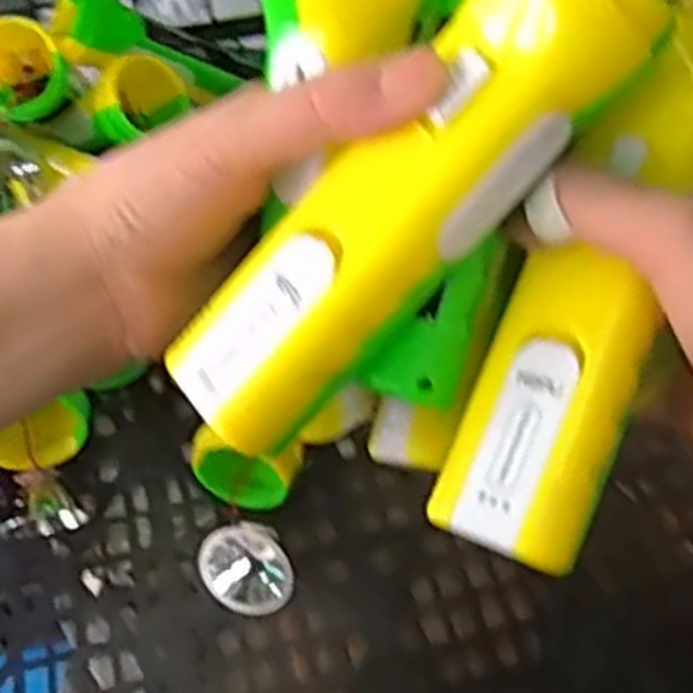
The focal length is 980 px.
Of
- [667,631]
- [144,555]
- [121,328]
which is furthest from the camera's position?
[144,555]

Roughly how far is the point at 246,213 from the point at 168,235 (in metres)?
0.02

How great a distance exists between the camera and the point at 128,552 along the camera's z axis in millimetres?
493

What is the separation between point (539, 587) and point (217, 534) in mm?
155

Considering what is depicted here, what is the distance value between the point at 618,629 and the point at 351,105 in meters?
0.30

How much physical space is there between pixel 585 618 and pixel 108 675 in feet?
0.72

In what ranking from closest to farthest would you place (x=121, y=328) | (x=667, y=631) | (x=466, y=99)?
(x=466, y=99), (x=121, y=328), (x=667, y=631)

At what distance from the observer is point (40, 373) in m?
0.29

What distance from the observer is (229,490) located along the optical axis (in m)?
0.49

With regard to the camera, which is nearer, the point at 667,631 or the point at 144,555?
the point at 667,631

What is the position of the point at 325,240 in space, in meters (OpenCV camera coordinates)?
(-0.006, -0.028, 0.262)

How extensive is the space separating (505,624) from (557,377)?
9.07 inches

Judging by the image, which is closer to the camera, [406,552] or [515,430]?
[515,430]

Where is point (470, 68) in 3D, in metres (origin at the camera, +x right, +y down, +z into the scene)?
(0.031, -0.069, 0.242)

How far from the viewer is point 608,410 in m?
0.26

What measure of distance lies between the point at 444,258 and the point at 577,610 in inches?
10.19

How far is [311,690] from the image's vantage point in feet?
1.47

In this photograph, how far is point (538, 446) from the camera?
25.9 centimetres

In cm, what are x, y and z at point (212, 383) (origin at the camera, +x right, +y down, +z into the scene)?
(-3.7, 1.0, 27.0)

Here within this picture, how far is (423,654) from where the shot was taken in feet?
1.49

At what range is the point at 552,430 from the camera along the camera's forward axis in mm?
260

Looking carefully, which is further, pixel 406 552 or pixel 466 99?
pixel 406 552

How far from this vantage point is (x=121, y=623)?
1.542 feet
